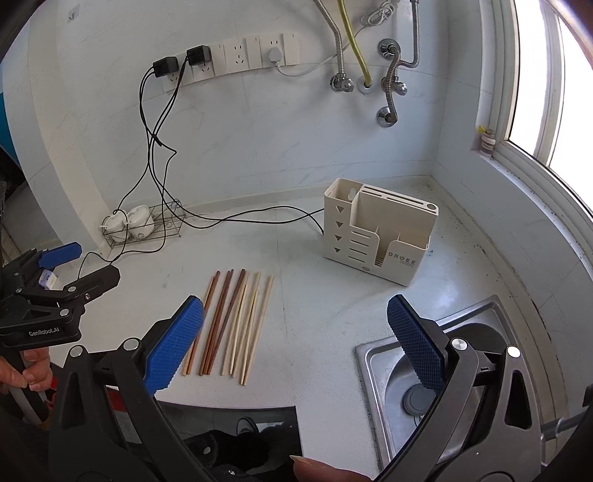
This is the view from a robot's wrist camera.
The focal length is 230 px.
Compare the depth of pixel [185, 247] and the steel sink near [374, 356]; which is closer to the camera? Of the steel sink near [374, 356] and pixel [185, 247], the one nearer the lens is the steel sink near [374, 356].
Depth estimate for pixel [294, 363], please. Pixel [294, 363] is at a depth of 0.35 metres.
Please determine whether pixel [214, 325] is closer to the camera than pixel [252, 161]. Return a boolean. True
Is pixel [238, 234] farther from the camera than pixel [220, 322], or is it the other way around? Of pixel [238, 234] and pixel [220, 322], the one farther from the camera is pixel [238, 234].
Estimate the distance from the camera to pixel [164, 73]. Seen from the camera, pixel [164, 73] lies at a depth of 0.35 metres.
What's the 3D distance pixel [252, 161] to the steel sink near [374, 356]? Taking depth into account, pixel [252, 161] and the steel sink near [374, 356] are 0.57 metres apart.
